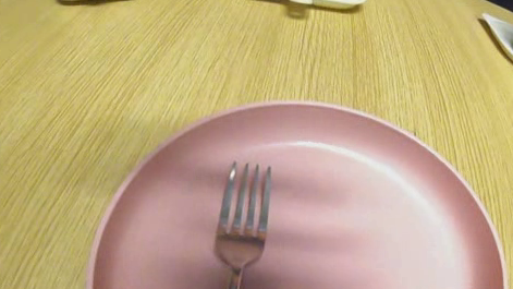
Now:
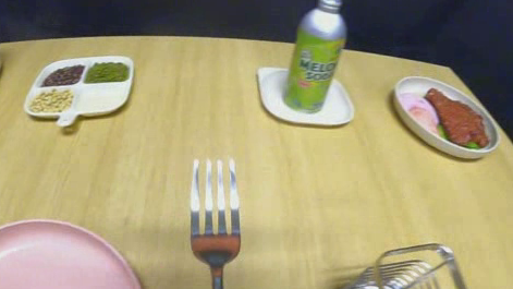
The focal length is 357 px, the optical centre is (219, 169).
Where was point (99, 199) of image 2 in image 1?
[371, 99]
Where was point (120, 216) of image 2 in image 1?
[405, 127]
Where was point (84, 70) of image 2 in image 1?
out of view
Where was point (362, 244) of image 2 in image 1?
out of view
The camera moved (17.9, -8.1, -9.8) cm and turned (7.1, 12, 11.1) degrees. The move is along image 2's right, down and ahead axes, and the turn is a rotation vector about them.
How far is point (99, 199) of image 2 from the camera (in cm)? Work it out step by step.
Same point in image 1: (371, 99)
Lens distortion: too large to triangulate
Estimated depth ≈ 36.9 cm
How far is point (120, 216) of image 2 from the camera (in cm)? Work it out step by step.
Same point in image 1: (405, 127)
Lens distortion: too large to triangulate
Estimated depth ≈ 35.6 cm
